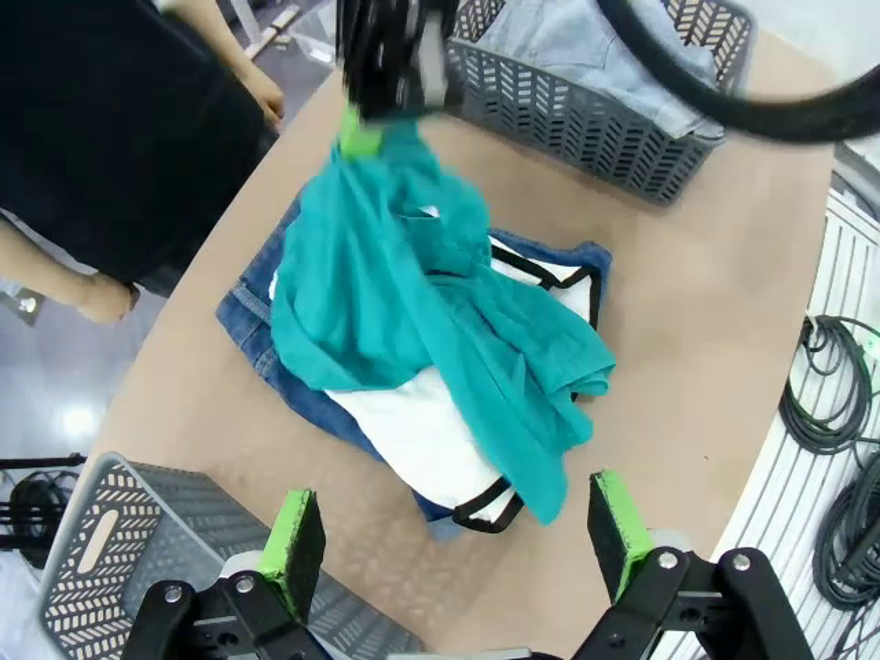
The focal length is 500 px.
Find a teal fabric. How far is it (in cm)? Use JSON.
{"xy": [389, 292], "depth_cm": 37.1}
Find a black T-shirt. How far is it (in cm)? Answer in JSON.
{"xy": [129, 131], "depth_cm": 44.9}
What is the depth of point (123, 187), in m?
0.48
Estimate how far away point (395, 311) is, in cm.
37.3
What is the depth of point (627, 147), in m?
0.39
